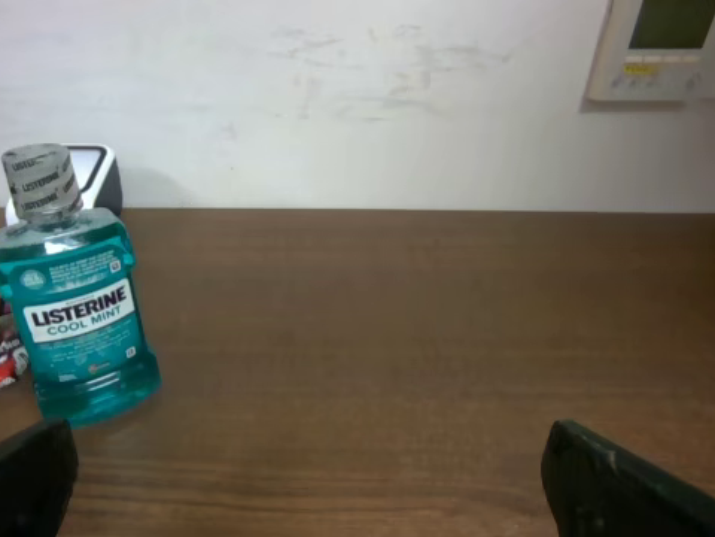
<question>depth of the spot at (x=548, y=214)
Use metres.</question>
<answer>Looks like 0.668 m.</answer>
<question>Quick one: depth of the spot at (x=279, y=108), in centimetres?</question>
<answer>Maybe 57.2 cm.</answer>
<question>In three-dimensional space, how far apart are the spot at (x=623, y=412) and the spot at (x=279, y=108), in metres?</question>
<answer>They're about 0.458 m apart.</answer>
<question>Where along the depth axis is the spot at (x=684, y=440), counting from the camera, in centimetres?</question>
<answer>Roughly 33.3 cm.</answer>
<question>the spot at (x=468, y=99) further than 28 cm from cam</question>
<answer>Yes.</answer>
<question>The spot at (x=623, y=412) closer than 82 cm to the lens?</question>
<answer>Yes.</answer>
